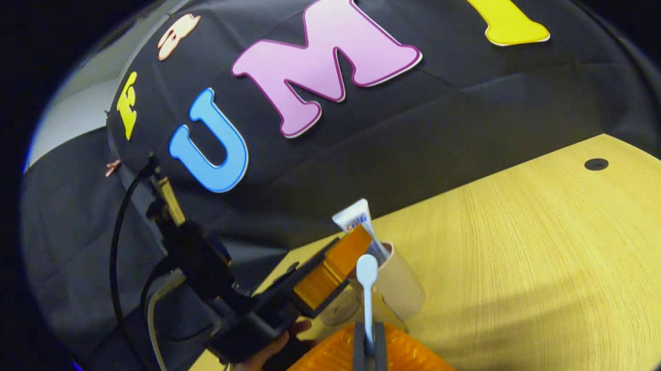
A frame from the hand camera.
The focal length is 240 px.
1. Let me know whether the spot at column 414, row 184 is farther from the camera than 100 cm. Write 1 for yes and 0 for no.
0
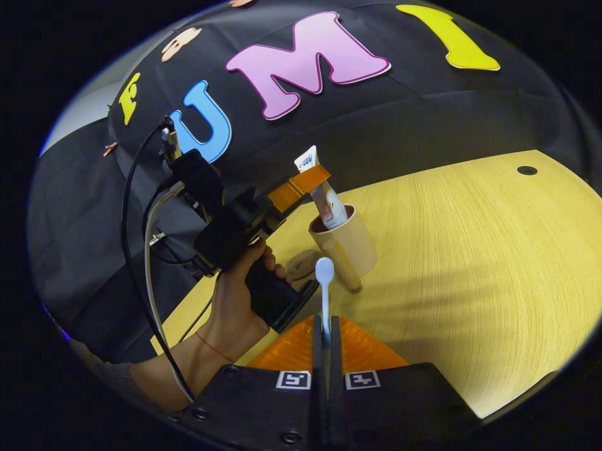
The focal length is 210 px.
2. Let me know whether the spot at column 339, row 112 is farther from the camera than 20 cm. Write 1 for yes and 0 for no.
1
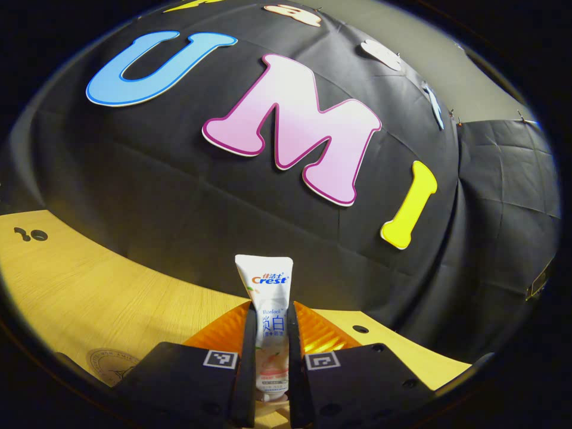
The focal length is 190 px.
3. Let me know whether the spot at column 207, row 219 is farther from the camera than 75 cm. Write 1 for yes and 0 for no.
0
